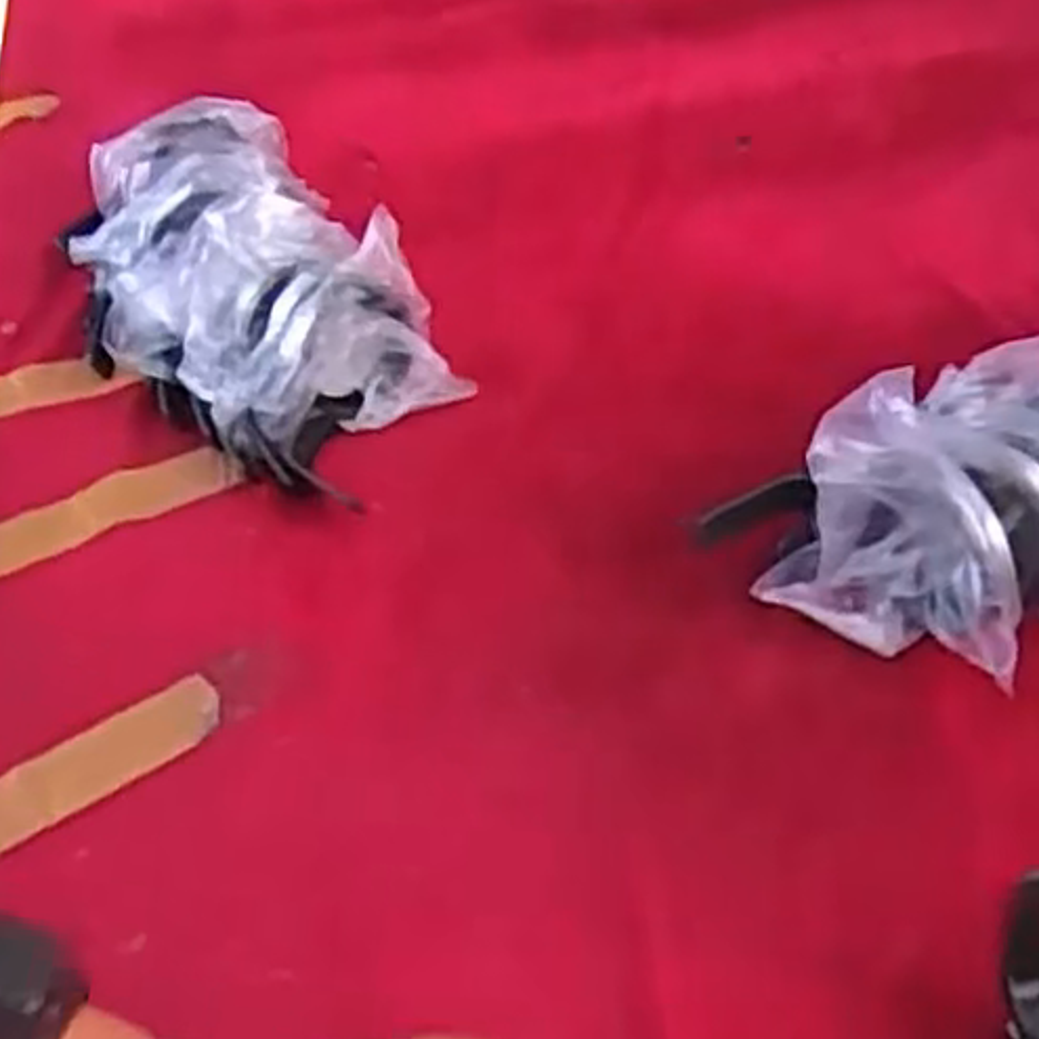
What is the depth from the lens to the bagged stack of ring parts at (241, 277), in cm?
75.1
